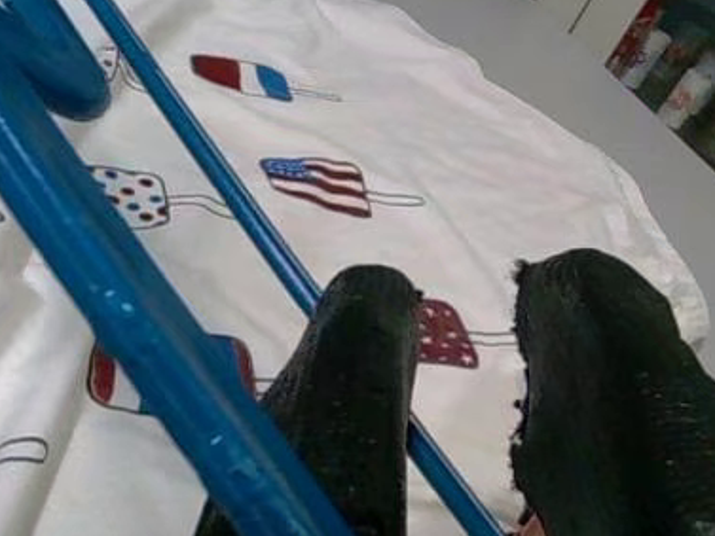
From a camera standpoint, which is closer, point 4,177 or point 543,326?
point 4,177

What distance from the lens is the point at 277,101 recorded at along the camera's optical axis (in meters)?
0.38

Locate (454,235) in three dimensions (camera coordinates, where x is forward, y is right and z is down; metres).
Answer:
(0.359, 0.046, -0.015)

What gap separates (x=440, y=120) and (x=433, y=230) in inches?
4.66

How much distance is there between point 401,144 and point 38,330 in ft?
0.76

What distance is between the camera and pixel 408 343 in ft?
0.30

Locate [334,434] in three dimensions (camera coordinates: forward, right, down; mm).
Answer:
(67, -2, 14)

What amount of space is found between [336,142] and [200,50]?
0.285 feet

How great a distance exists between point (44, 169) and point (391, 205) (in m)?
0.30

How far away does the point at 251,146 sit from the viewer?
342mm

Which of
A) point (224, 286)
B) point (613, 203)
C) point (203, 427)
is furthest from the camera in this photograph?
point (613, 203)

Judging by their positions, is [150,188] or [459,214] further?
[459,214]

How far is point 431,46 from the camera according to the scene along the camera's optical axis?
19.87 inches

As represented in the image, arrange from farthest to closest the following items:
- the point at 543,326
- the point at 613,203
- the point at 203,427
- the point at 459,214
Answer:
the point at 613,203, the point at 459,214, the point at 543,326, the point at 203,427

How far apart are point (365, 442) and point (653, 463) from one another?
0.02m

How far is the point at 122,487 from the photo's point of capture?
0.20 meters

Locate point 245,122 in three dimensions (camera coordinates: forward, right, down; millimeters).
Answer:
(355, -52, -68)

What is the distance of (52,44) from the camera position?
8.3cm

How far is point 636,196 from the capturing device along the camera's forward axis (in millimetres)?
483

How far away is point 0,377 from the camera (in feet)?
0.67

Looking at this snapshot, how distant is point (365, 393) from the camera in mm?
73

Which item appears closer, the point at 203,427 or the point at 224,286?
the point at 203,427

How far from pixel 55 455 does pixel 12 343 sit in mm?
36
